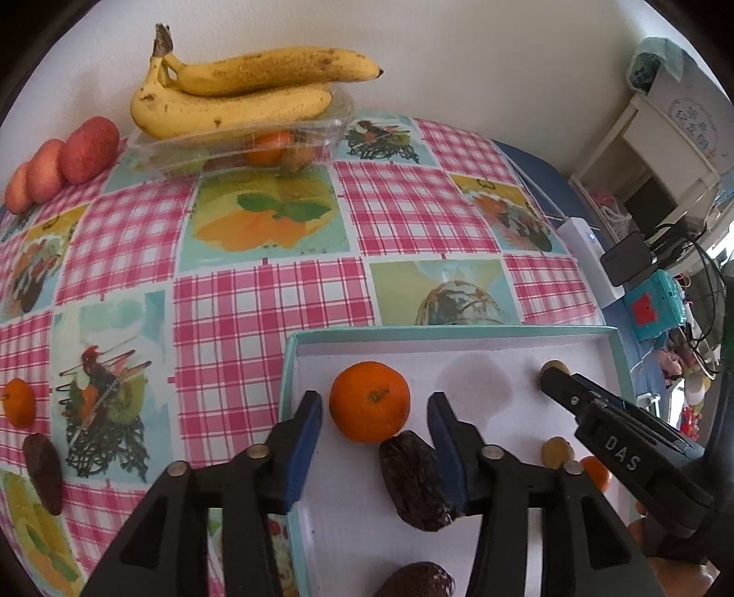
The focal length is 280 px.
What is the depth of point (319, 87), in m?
0.175
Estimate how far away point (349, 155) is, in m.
0.241
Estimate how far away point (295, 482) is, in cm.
7.4
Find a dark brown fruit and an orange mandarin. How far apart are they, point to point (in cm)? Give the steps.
Dark brown fruit: pixel (415, 480), depth ≈ 11.5 cm
Orange mandarin: pixel (369, 407), depth ≈ 11.8 cm
Gap across the image ≈ 4.2 cm
Depth gap = 11.8 - 11.5 = 0.3 cm
Distance = sqrt(gap across the image^2 + depth gap^2) = sqrt(4.2^2 + 0.3^2) = 4.2 cm
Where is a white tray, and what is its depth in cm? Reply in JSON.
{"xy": [459, 332], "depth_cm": 15.4}
